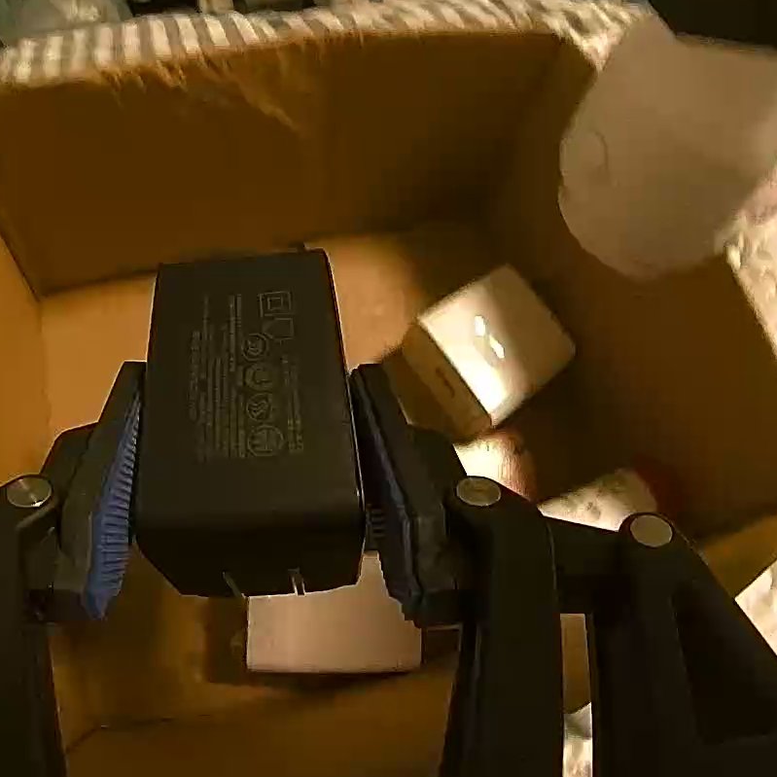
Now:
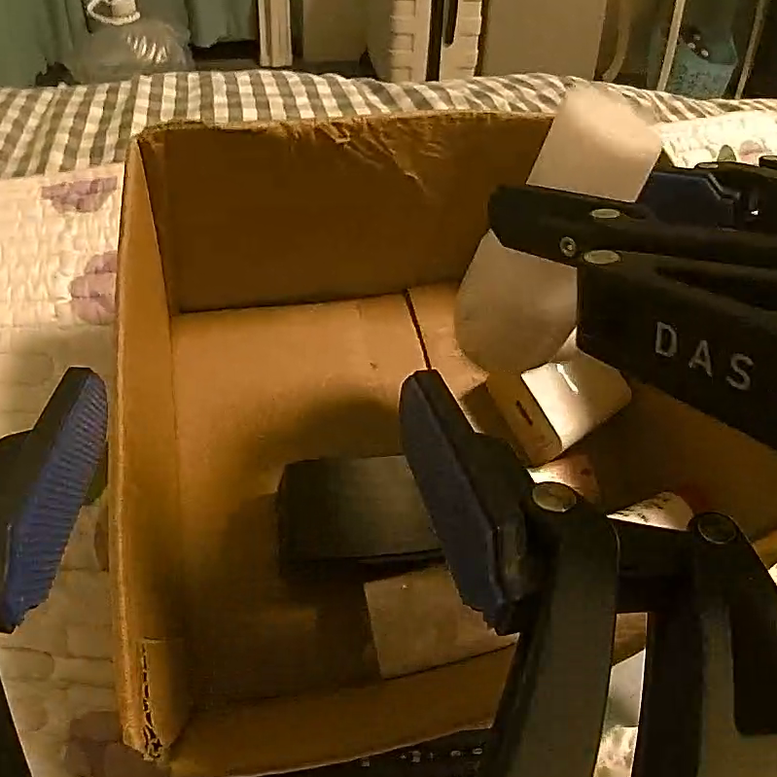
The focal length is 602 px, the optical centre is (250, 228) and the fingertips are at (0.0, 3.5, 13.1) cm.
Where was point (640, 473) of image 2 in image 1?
[597, 445]
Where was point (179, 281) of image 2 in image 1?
[36, 258]
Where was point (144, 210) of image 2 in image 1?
out of view
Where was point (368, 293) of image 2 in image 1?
[260, 251]
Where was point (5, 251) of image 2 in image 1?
out of view
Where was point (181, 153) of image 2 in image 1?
out of view
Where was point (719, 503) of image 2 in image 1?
[691, 480]
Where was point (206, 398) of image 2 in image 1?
[81, 383]
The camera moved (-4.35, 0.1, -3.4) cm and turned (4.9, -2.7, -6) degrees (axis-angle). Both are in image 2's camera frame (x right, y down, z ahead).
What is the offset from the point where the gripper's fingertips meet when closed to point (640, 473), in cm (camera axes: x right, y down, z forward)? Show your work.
Same point in image 1: (597, 445)
Lens distortion: too large to triangulate
Depth ≈ 21.3 cm
Right of the camera ≈ 17.6 cm
Down from the camera ≈ 11.1 cm
Offset = (right, down, depth) - fingertips = (17.6, 11.1, 21.3) - (0.0, 3.5, 13.1) = (17.6, 7.6, 8.2) cm
Is that point where the fingertips would close? no
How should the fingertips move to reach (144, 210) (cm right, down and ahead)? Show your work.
Same point in image 1: out of view, so can't triangulate
Depth ≈ 19.7 cm
Right of the camera = (x - centre x) * depth / focal length = (144 - 250) * 19.7 / 602 = -3.5 cm
Down from the camera = (y - centre y) * depth / focal length = (210 - 228) * 19.7 / 602 = -0.6 cm
Offset = (right, down, depth) - fingertips = (-3.5, -0.6, 19.7) - (0.0, 3.5, 13.1) = (-3.5, -4.1, 6.6) cm
Is that point where the fingertips would close? no
